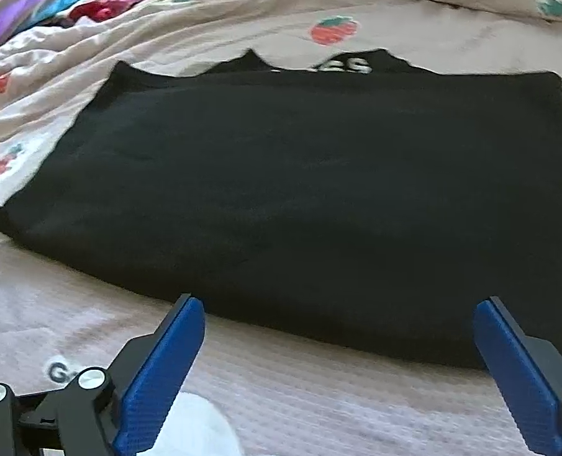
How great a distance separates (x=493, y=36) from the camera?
1.020 feet

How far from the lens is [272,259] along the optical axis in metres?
0.18

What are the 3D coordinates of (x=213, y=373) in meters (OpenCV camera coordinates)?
(-0.033, 0.069, 0.170)

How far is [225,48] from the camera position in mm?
413

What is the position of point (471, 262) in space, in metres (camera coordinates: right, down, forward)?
(0.087, 0.017, 0.161)

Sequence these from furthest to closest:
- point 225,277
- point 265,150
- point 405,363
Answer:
point 265,150 → point 225,277 → point 405,363

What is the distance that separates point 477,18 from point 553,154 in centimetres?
25.1

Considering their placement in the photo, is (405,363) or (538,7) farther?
(538,7)

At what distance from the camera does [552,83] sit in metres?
0.21

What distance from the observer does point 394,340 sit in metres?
0.15

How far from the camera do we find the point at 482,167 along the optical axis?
0.19m

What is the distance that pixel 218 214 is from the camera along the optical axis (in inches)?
8.30

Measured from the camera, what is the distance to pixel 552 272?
14.2 centimetres

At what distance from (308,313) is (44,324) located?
17.0 centimetres

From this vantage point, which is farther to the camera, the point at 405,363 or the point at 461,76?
the point at 461,76

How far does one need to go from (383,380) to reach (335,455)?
0.127 ft

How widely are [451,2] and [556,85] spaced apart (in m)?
0.23

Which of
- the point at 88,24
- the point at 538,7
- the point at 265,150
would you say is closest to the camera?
the point at 265,150

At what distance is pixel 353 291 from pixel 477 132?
0.14m

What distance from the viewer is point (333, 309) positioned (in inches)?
6.52

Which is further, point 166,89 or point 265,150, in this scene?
point 166,89

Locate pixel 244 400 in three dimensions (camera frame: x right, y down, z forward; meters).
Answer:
(-0.018, 0.077, 0.158)

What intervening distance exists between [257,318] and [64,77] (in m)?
0.53
